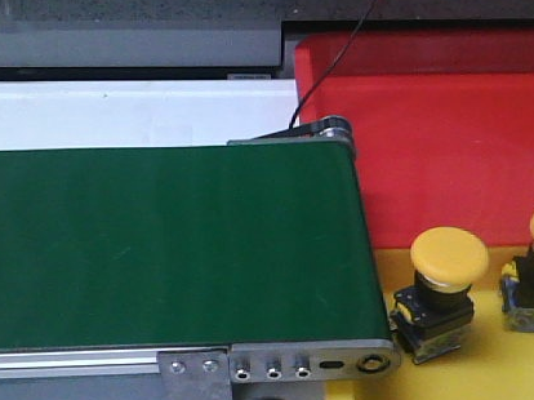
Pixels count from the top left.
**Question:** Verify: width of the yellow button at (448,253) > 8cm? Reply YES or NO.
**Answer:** NO

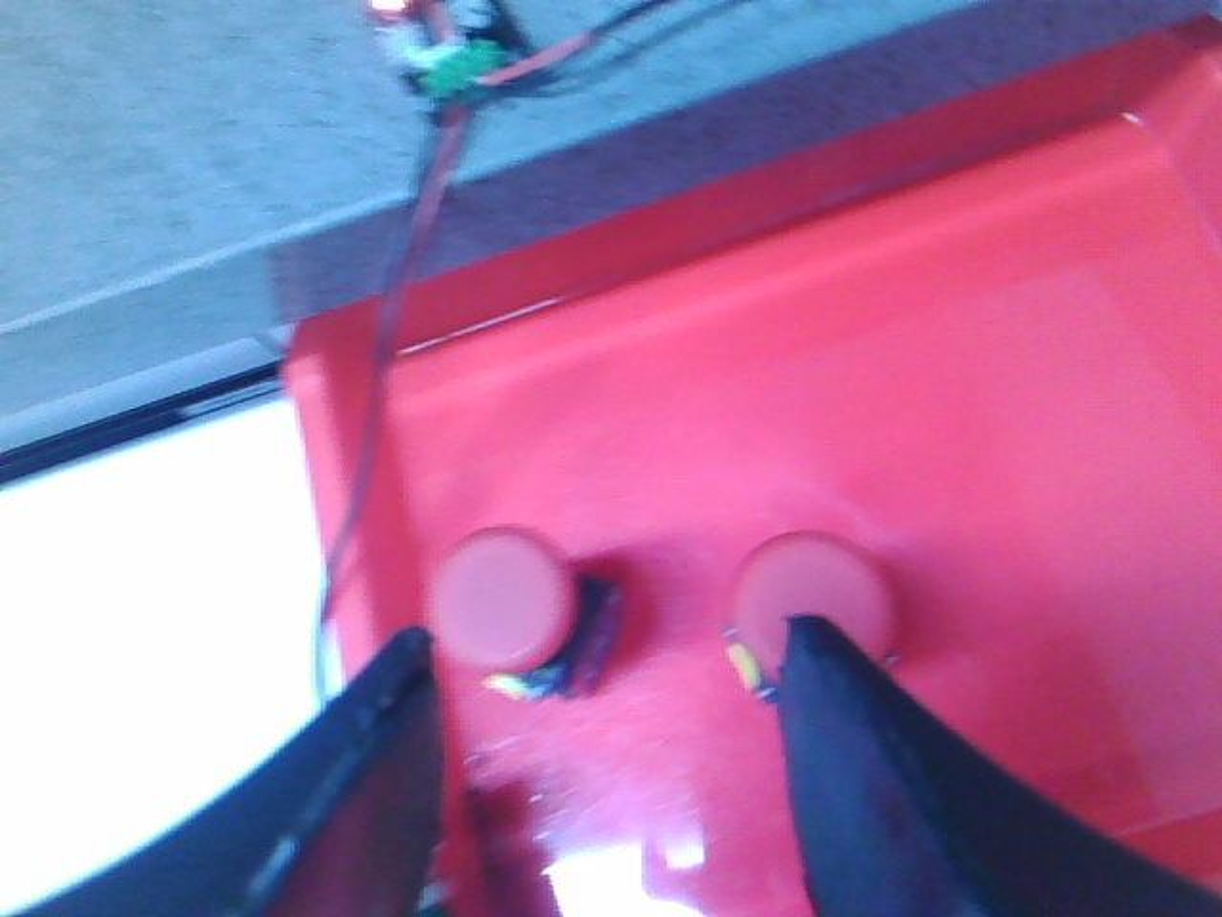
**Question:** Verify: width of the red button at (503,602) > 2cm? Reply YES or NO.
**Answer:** YES

